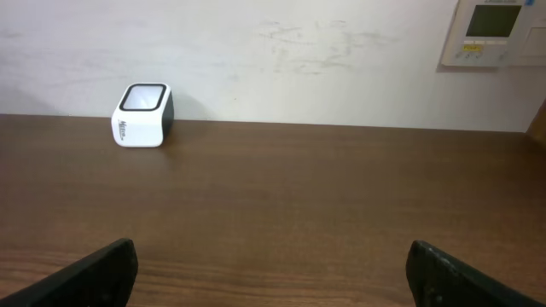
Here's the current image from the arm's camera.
Of the surface at (42, 230) and the surface at (447, 128), the camera is farther from the surface at (447, 128).
The image puts the surface at (60, 243) at a depth of 0.32 m.
In camera coordinates, the surface at (498, 147) has a depth of 0.55 m.
When the surface at (186, 139) and the surface at (445, 207) are compared by camera distance, the farther is the surface at (186, 139).
The surface at (473, 17) is at a depth of 0.47 m.
Between the surface at (60, 243) and the surface at (445, 207), the distance is 0.49 m.
